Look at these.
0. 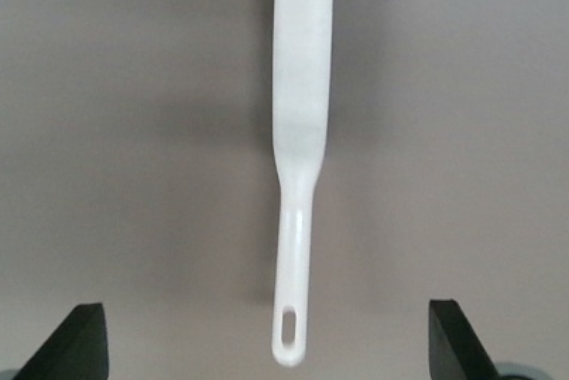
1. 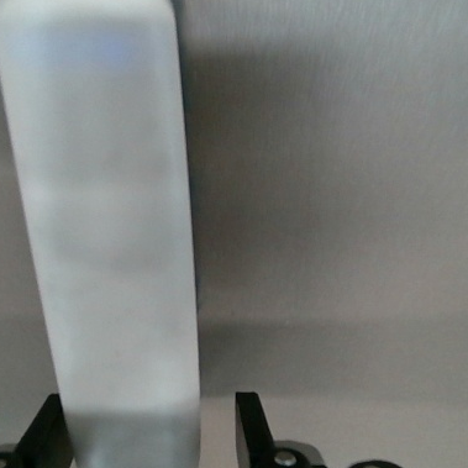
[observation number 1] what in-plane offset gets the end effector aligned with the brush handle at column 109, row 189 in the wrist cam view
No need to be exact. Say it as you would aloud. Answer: left: seven millimetres and up: seventy-seven millimetres
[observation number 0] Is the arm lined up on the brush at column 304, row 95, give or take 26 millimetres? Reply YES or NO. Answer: NO
